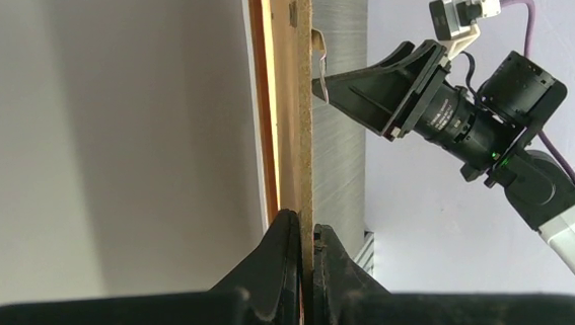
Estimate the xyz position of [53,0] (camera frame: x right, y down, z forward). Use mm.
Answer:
(-117, -81, 231)

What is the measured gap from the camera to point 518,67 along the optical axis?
0.408 metres

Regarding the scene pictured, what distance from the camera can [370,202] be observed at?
841 mm

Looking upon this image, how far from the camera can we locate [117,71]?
27.0cm

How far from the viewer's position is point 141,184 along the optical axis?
0.295 meters

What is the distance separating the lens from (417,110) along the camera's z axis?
1.347 feet

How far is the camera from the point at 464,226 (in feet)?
2.551

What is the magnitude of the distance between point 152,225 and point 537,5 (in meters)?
0.636

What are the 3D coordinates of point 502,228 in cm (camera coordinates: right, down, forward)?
(38.4, 11.8, 75.0)

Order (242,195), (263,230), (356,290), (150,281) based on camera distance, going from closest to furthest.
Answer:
(356,290), (150,281), (242,195), (263,230)

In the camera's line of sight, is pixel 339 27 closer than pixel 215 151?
No

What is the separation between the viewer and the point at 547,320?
3.1 cm

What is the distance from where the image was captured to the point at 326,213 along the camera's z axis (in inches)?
24.06

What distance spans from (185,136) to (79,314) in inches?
11.95

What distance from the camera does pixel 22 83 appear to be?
0.721 feet

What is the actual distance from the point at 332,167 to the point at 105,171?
0.391m

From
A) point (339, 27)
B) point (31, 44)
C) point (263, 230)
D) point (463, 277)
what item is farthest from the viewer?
point (463, 277)

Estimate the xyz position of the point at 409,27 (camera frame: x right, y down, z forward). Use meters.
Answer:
(0.202, -0.223, 0.715)

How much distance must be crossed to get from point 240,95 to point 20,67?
196 mm

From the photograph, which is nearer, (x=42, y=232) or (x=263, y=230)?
(x=42, y=232)

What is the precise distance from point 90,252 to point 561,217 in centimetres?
40.6

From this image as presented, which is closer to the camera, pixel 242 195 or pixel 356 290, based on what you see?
pixel 356 290

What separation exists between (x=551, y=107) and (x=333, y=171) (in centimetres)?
29.8
